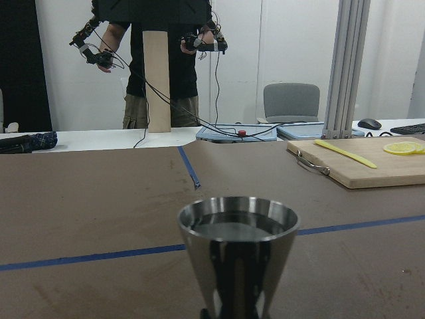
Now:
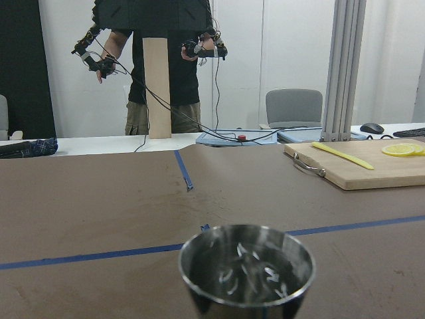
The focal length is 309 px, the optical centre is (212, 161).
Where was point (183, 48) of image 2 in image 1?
[183, 41]
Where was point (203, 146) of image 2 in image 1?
[206, 142]
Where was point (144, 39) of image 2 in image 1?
[144, 32]
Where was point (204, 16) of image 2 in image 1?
[204, 9]
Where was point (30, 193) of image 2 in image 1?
[38, 190]
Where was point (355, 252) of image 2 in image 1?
[363, 252]
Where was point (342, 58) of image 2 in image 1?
[346, 56]
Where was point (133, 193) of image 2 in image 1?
[141, 190]
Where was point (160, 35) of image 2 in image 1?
[160, 28]
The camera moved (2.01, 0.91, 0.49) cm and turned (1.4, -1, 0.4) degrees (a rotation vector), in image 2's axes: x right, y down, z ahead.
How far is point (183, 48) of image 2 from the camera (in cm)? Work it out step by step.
Match in image 1: (183, 41)
Lens distortion: small
With the camera's turn undone = (183, 41) rotated by (-1.4, 1, -0.4) degrees = (188, 50)
Parallax in x = 188 - 183 = 5 px, too small to triangulate
Estimated depth ~ 142.6 cm
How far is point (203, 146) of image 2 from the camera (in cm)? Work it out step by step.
Match in image 1: (206, 142)
Lens distortion: small
With the camera's turn undone = (206, 142) rotated by (-1.4, 1, -0.4) degrees = (211, 150)
Parallax in x = 211 - 203 = 8 px, too small to triangulate
Estimated depth ~ 72.9 cm
